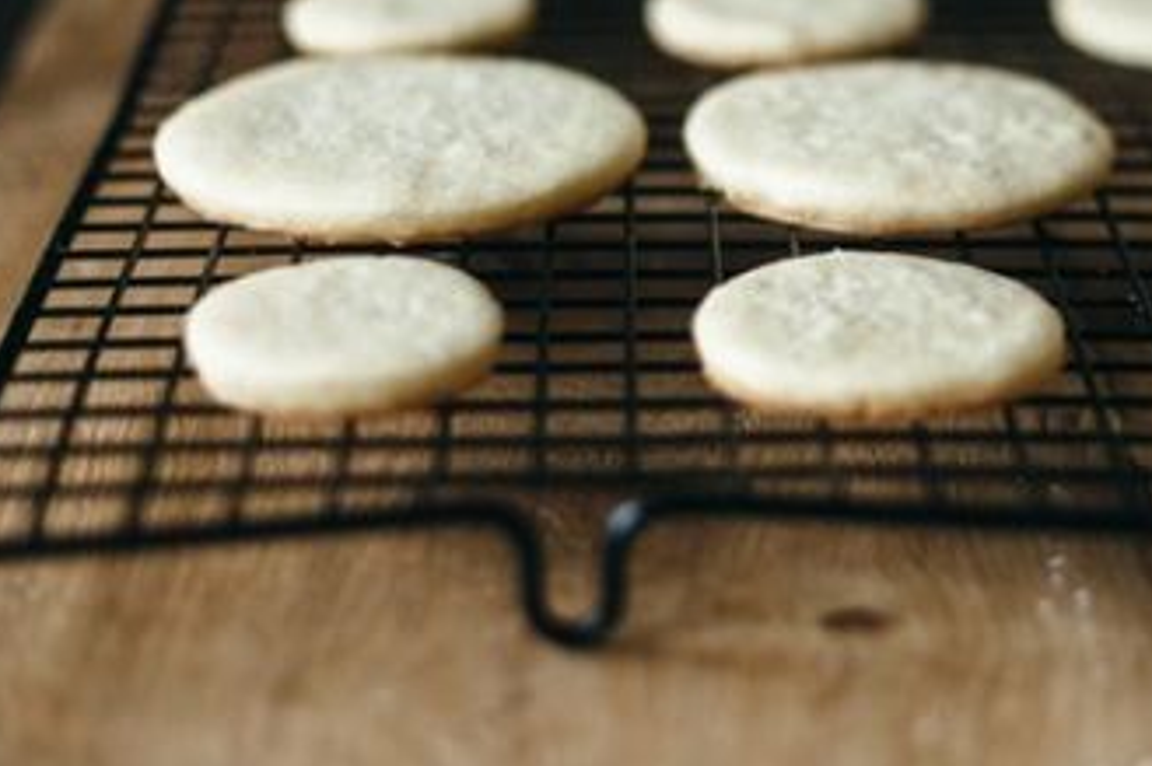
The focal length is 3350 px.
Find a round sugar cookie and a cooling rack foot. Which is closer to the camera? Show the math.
Round sugar cookie: at (397, 145), depth ≈ 51.8 cm
Cooling rack foot: at (604, 582), depth ≈ 42.5 cm
Compare the depths: 42.5 < 51.8
Closer: cooling rack foot
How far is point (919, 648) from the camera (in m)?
0.43
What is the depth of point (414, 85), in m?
0.54
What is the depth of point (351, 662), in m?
0.43
